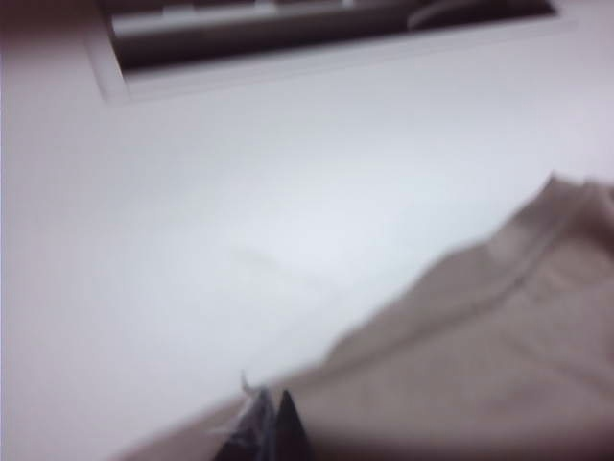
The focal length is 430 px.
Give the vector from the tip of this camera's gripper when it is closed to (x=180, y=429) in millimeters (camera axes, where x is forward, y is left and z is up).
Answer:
(74, 43, -38)

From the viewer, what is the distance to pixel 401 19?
0.32m

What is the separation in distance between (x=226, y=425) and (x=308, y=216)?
0.344 ft

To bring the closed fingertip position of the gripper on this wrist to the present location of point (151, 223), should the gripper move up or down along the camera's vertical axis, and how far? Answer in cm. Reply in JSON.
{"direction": "up", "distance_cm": 4.2}

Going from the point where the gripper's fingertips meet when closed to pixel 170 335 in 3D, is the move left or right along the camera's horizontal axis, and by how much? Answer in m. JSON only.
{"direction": "left", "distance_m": 0.052}

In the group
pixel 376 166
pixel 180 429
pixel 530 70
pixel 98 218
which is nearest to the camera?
pixel 180 429

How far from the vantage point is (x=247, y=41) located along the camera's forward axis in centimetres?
27.6

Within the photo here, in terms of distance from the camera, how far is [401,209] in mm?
241

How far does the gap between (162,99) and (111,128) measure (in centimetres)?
3.2

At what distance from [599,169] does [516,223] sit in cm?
9.0

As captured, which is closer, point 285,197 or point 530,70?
point 285,197

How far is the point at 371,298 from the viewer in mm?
212

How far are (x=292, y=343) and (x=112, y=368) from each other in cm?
7.3

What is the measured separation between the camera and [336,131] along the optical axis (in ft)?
0.83

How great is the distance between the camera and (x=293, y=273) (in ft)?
0.69

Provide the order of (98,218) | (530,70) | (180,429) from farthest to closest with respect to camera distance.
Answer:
1. (530,70)
2. (98,218)
3. (180,429)

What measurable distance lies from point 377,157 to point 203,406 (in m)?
0.16

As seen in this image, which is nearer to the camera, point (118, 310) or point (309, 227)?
point (118, 310)

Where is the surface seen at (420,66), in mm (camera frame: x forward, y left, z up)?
(300, -72, 113)

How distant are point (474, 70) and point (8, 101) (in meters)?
0.29

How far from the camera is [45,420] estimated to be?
162 mm

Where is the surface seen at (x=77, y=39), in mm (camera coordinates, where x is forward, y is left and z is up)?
(247, 134, 108)

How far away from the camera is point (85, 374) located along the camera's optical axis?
171 mm

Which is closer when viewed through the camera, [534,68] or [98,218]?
[98,218]

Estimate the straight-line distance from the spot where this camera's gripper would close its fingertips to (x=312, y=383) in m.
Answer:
0.09

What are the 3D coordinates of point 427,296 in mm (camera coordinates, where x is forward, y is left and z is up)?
(214, -55, -32)

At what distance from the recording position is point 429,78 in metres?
0.30
